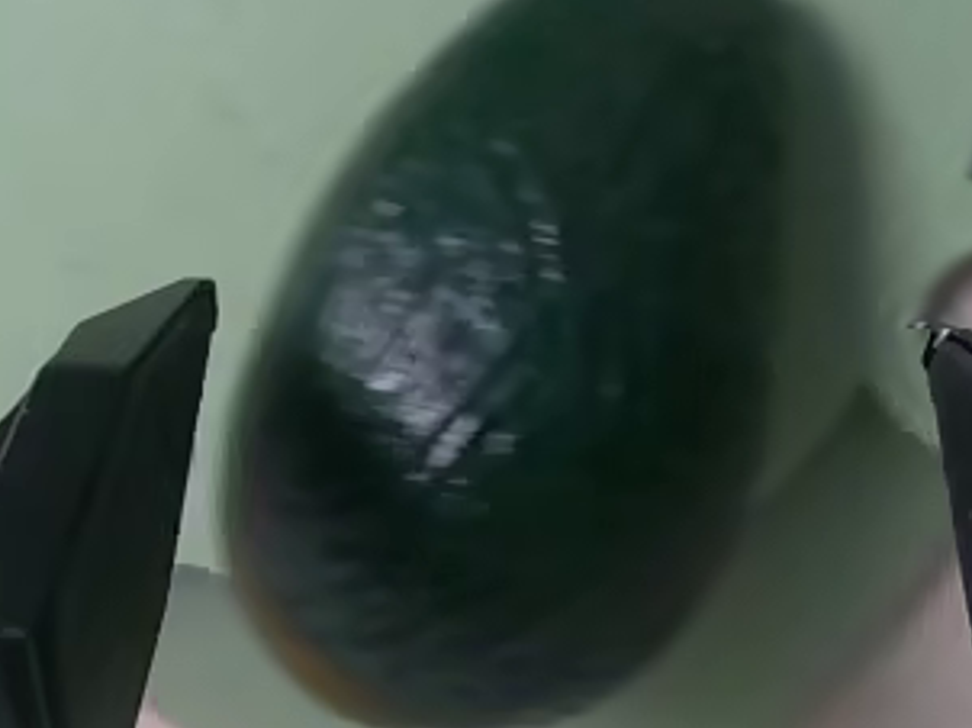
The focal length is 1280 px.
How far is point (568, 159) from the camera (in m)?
0.112
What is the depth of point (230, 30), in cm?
18.1
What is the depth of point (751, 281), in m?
0.118
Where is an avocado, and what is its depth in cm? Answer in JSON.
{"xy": [519, 375], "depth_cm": 10.8}
